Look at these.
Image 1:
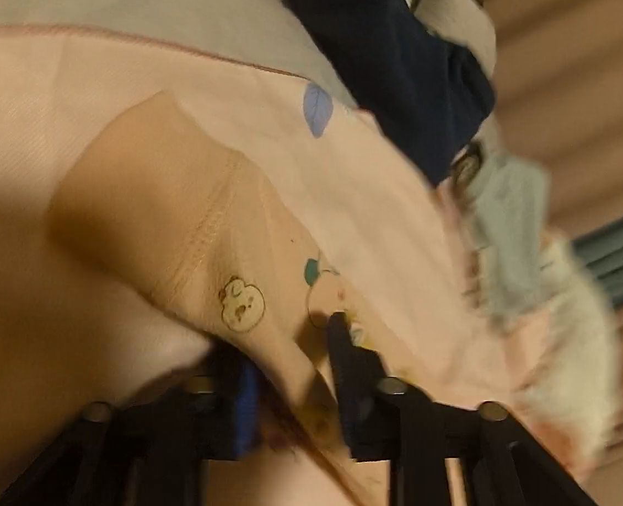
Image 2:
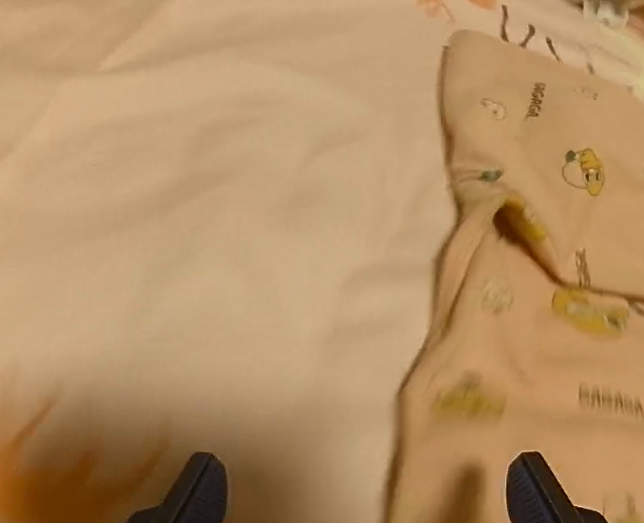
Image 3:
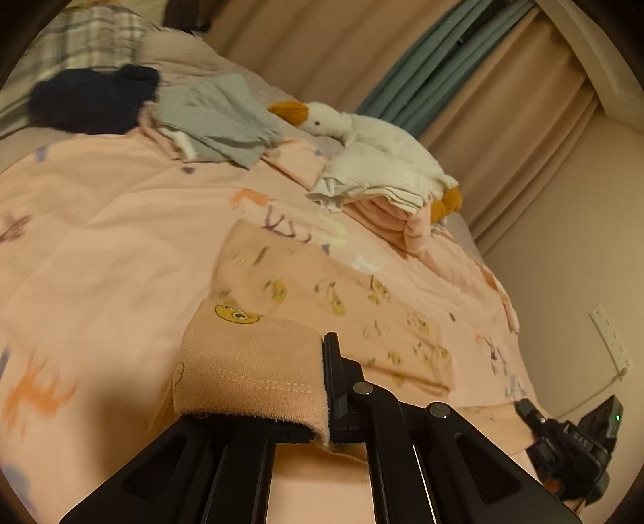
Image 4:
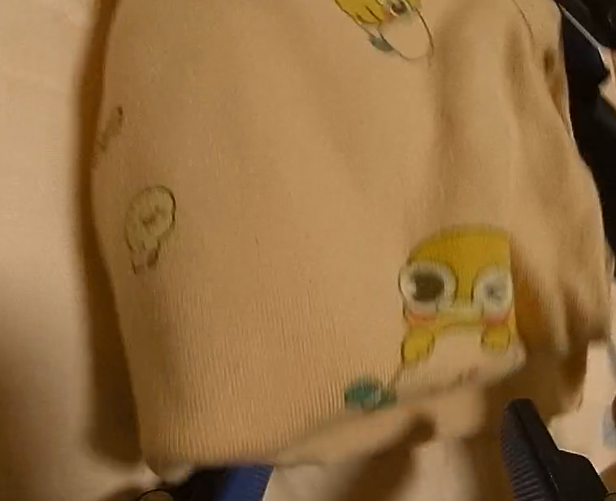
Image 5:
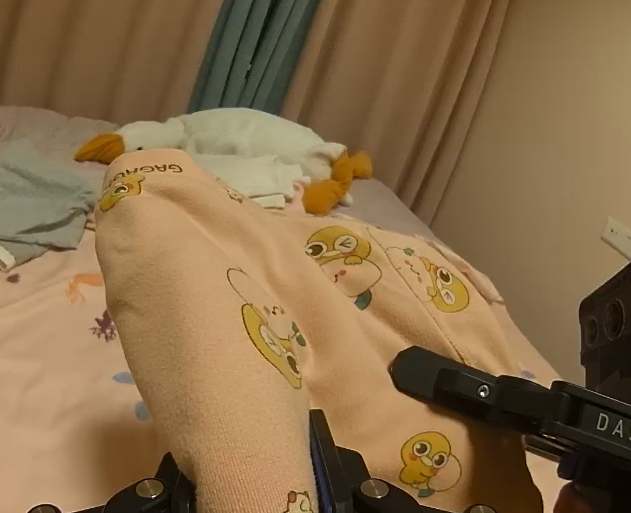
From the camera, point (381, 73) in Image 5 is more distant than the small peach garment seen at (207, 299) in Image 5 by 1334 mm.
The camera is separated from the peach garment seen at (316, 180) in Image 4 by 88 mm.
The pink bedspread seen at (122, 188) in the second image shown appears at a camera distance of 172 mm.
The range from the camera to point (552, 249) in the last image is 1206 mm.
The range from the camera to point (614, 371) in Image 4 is 280 mm.
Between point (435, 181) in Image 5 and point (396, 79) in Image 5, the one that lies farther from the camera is point (435, 181) in Image 5.
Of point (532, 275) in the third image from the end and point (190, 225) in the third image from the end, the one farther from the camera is point (532, 275) in the third image from the end.
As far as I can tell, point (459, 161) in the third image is 1148 mm from the camera.
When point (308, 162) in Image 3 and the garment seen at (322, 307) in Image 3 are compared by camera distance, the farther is point (308, 162) in Image 3.
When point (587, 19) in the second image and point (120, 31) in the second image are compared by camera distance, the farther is point (587, 19) in the second image.
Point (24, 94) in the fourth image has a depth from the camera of 98 mm.
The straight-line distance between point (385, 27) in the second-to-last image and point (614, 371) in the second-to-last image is 289 mm.
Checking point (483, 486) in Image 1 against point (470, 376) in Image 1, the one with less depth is point (483, 486) in Image 1.
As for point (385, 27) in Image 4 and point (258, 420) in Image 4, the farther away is point (385, 27) in Image 4.
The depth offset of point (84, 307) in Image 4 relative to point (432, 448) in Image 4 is -52 mm.
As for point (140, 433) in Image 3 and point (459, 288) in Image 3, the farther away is point (459, 288) in Image 3.
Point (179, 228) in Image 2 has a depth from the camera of 168 mm.
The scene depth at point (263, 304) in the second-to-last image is 83 mm.
